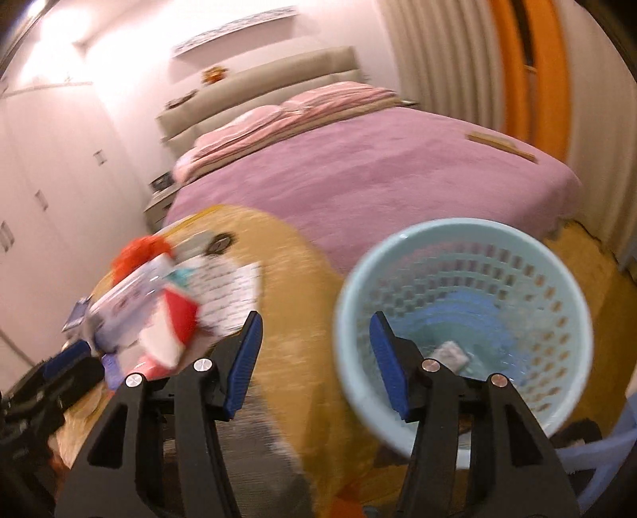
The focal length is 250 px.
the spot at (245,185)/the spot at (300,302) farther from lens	spot at (245,185)
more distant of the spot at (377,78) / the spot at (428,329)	spot at (377,78)
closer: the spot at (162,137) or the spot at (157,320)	spot at (157,320)
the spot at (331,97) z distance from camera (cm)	146.7
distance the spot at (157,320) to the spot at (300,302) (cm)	14.3
